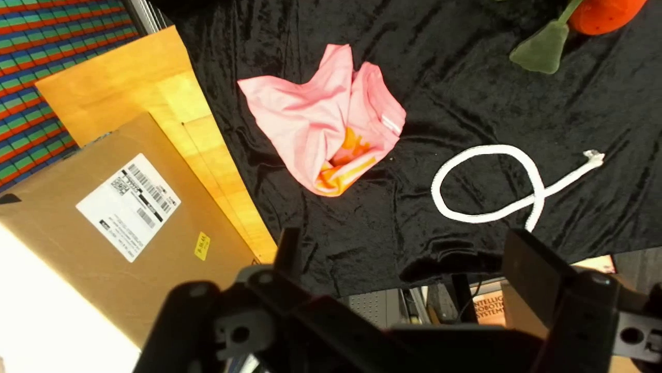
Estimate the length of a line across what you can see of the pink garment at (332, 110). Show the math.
Physical size ≈ 20.3 cm
Opposite edges: (274, 146), (382, 81)
Size in pixels = √((382 - 274)² + (146 - 81)²) = 126 px
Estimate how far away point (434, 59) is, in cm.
55.5
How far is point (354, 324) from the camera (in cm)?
8.8
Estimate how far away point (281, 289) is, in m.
0.110
